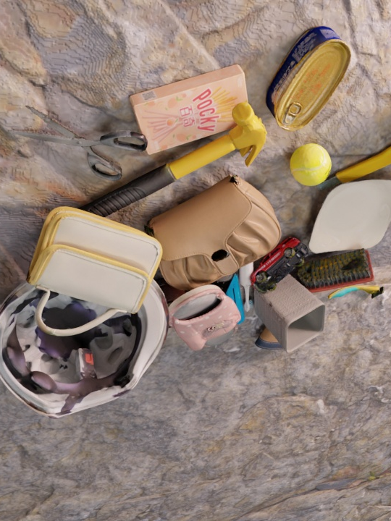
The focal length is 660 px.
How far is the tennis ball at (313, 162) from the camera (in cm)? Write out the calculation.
Edges: (310, 143), (310, 186)
Physical span across the view ≈ 6.8 cm
Span in the image = 186 - 143 = 43 px
Depth = focal length · physical span / span in the image = 660 · 6.8 / 43 = 104.4 cm
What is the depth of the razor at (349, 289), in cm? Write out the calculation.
Edges: (330, 293), (383, 291)
Physical span across the view ≈ 11.0 cm
Span in the image = √((383 - 330)² + (293 - 291)²) = 53 px
Depth = focal length · physical span / span in the image = 660 · 11.0 / 53 = 137.0 cm
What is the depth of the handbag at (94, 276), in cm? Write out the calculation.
Edges: (98, 215), (58, 336)
Physical span across the view ≈ 18.0 cm
Span in the image = √((98 - 58)² + (336 - 215)²) = 127 px
Depth = focal length · physical span / span in the image = 660 · 18.0 / 127 = 93.5 cm
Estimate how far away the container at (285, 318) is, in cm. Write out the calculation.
Edges: (254, 289), (297, 348)
Physical span across the view ≈ 13.6 cm
Span in the image = √((297 - 254)² + (348 - 289)²) = 73 px
Depth = focal length · physical span / span in the image = 660 · 13.6 / 73 = 123.0 cm
